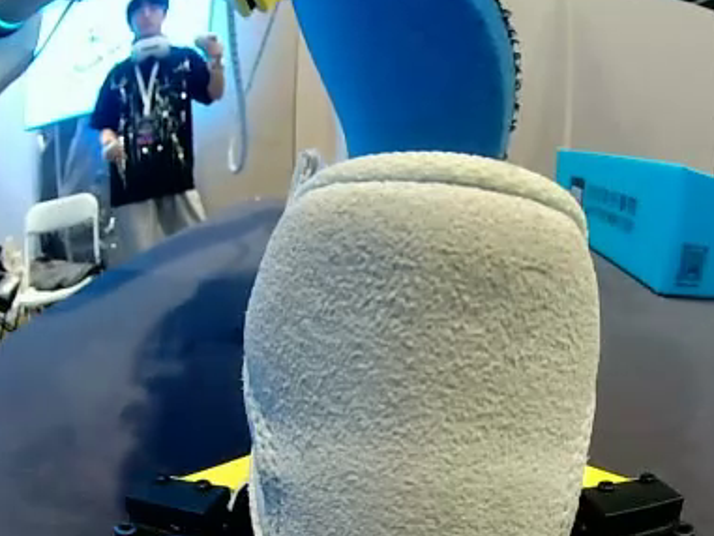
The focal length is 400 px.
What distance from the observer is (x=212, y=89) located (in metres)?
1.382

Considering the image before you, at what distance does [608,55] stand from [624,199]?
5.226 ft

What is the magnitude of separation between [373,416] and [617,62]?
205.1 centimetres

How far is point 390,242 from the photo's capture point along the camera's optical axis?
0.203 feet

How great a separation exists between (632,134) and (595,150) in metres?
0.218

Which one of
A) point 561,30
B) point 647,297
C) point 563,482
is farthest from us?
point 561,30

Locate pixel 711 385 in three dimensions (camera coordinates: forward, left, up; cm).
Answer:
(17.5, -23.4, -7.2)

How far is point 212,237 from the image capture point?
0.561 m

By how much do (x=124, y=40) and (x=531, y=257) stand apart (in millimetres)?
2197

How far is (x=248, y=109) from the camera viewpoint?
6.043 ft

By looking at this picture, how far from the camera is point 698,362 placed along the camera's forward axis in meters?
0.201

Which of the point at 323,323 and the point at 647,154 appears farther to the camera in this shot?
the point at 647,154

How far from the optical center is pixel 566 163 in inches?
23.03

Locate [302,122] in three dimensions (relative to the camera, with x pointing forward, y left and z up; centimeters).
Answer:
(187.8, 28.4, 72.9)

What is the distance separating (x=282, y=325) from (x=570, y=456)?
0.187 ft

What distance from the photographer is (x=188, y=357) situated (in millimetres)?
237

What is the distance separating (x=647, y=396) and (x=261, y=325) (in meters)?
0.223

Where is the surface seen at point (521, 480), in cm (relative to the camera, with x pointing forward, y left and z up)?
(5.4, -2.6, -3.5)

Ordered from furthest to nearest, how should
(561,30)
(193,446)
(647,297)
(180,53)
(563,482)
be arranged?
(561,30) → (180,53) → (647,297) → (193,446) → (563,482)

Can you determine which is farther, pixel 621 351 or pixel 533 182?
pixel 621 351

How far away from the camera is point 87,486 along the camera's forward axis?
0.126 meters

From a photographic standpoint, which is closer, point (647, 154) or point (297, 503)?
point (297, 503)

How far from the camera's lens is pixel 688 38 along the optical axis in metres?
1.147
